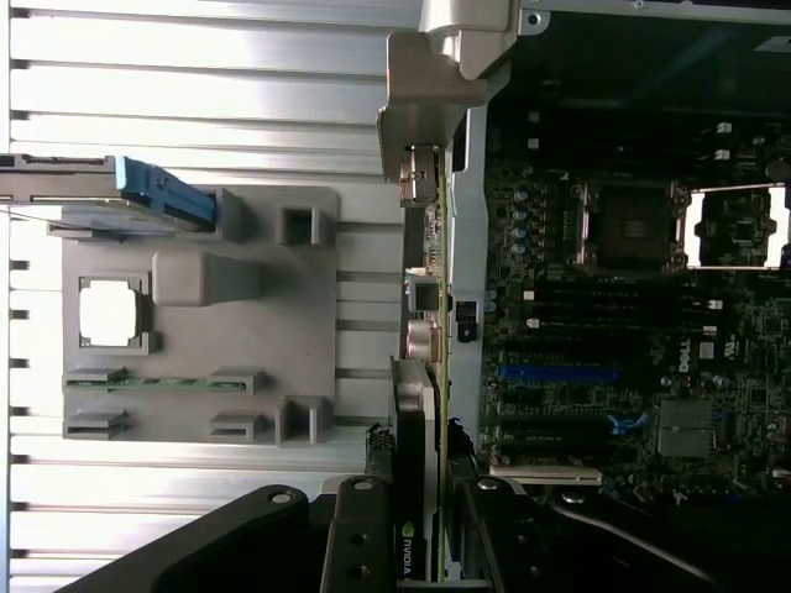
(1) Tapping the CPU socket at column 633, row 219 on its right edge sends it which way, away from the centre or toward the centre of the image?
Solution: Toward the centre.
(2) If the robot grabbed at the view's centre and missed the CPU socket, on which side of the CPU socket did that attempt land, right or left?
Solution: Left.
